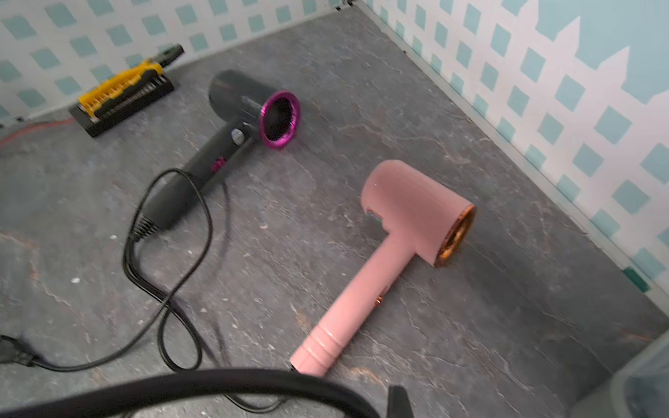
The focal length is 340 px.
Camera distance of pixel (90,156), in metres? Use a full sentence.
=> The z-distance from the camera to pixel (90,156) is 0.548 m.
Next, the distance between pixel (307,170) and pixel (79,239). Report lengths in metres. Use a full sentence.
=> A string stretched from pixel (307,170) to pixel (79,239) would measure 0.295 m.
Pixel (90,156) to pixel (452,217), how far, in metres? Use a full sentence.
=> The Euclidean distance from pixel (90,156) to pixel (452,217) measures 0.528 m.
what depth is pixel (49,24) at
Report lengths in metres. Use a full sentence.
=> Relative to the camera, pixel (49,24) sits at a depth of 0.618 m.
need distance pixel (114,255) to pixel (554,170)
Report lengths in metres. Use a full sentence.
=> Pixel (554,170) lies at a distance from pixel (114,255) of about 0.569 m.
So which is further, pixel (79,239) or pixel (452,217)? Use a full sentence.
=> Seen from the camera, of pixel (79,239) and pixel (452,217) the further one is pixel (79,239).
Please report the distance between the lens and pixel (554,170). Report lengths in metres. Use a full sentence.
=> Pixel (554,170) is at a depth of 0.432 m.
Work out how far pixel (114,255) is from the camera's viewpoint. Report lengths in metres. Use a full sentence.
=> From the lens, pixel (114,255) is about 0.442 m away.
